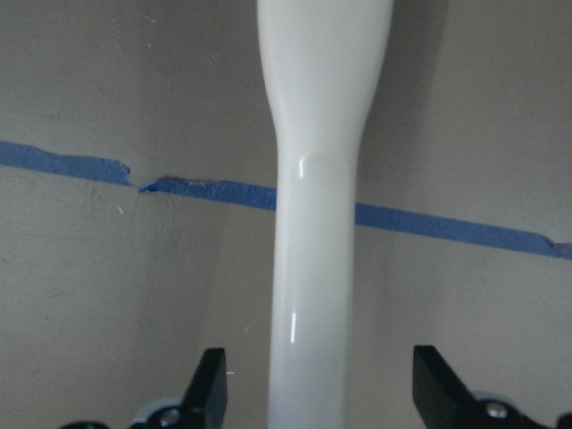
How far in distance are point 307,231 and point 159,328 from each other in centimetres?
11.2

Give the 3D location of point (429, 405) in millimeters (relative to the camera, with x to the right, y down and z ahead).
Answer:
(45, 63, 134)

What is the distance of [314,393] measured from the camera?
11.8 cm

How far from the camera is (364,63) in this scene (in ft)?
0.382

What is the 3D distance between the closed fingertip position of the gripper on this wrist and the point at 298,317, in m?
0.052

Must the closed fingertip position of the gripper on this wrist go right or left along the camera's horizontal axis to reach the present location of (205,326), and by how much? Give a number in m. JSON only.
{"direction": "left", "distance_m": 0.051}

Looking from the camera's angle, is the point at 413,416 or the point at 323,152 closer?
the point at 323,152

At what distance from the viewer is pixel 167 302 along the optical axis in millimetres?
190

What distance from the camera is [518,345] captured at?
0.669 feet

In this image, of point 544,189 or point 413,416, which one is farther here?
point 413,416

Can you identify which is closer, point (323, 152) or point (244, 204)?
point (323, 152)

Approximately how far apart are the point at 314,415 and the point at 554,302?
0.476 feet

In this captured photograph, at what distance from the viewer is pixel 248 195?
178mm

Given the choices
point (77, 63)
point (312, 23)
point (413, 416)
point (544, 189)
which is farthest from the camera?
point (413, 416)

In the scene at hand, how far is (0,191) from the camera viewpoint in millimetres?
173

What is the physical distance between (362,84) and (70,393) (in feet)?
0.649

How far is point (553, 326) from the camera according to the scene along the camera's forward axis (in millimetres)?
202

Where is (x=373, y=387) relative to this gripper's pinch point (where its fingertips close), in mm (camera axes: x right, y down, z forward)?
(30, 28, 47)

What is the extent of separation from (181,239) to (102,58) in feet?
0.261

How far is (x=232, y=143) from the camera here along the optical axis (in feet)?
0.562

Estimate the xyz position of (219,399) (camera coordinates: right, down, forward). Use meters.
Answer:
(-0.024, 0.062, 0.136)

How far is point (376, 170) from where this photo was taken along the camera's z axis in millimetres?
177

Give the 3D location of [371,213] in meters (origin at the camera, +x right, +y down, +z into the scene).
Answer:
(0.035, 0.001, 0.182)

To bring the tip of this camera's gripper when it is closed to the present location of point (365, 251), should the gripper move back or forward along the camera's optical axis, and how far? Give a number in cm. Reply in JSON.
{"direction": "forward", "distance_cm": 2.7}

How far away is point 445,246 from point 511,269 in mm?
35

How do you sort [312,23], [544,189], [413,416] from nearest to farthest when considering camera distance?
1. [312,23]
2. [544,189]
3. [413,416]

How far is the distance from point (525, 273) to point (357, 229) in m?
0.084
